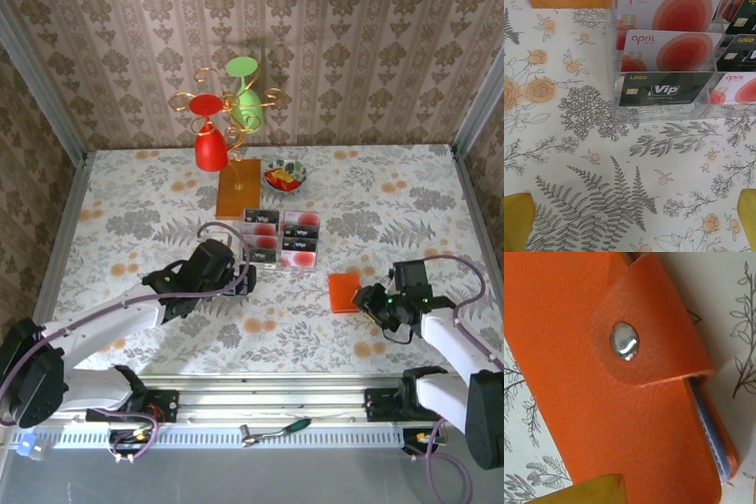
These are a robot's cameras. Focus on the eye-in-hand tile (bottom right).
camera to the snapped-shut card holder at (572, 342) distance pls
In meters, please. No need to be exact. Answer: 0.12 metres.
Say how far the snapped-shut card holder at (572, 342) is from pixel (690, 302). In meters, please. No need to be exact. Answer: 0.04 metres.
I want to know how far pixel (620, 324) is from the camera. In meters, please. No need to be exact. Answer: 0.10 metres.
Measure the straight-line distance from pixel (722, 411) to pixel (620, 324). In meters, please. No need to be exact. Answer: 0.04 metres.
